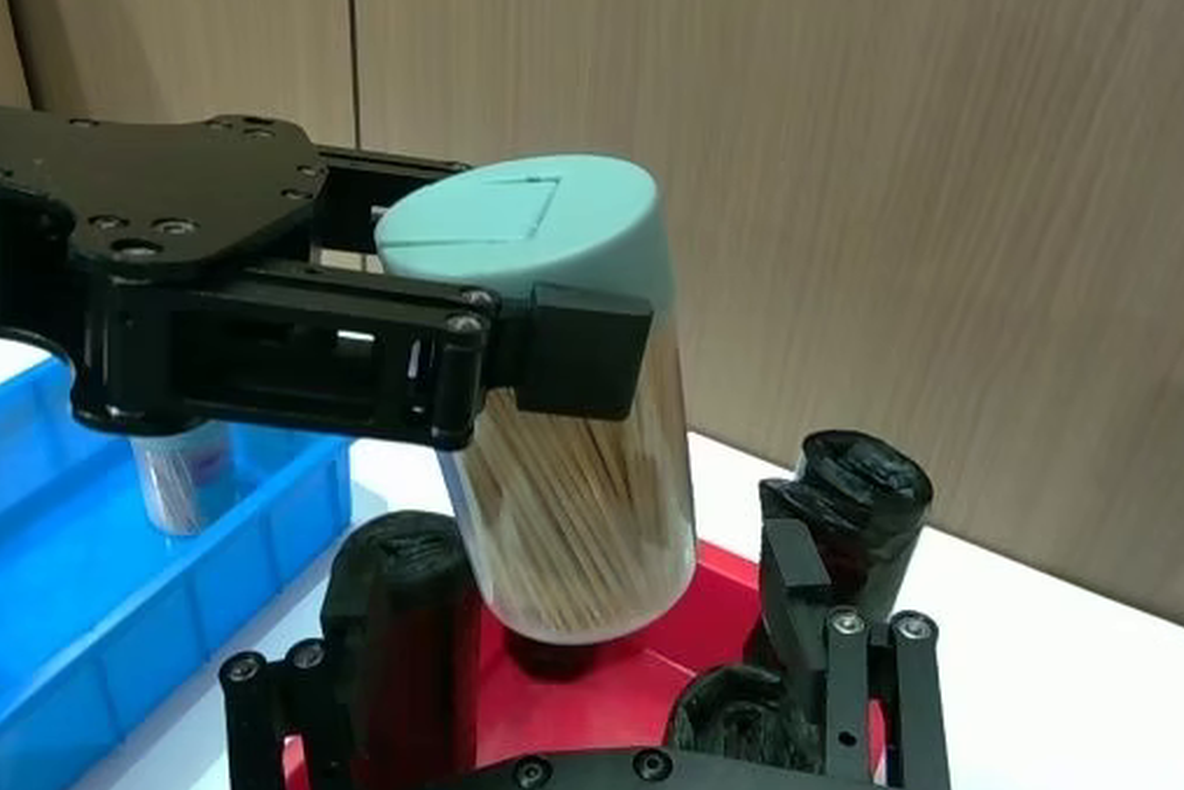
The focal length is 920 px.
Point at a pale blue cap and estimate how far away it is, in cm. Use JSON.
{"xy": [505, 227], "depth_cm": 15.1}
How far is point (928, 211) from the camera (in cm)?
46.6
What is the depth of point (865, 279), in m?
0.50
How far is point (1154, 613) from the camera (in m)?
0.48
